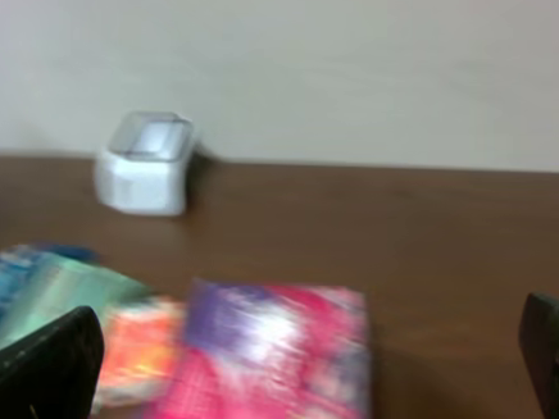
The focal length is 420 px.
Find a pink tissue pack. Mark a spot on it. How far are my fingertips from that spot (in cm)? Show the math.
Where the fingertips would meet: at (300, 339), depth ≈ 9.5 cm
Pink tissue pack: at (275, 365), depth ≈ 23.6 cm
Ahead = object depth − fingertip depth = 23.6 − 9.5 = 14.1 cm
Right of the fingertips ≈ -1.5 cm
Down from the fingertips ≈ 6.7 cm
Distance = √(ahead² + right² + down²) = √(14.1² + (-1.5)² + 6.7²) = 15.7 cm
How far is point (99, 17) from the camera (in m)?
0.537
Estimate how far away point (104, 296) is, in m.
0.319
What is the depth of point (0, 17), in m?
0.547
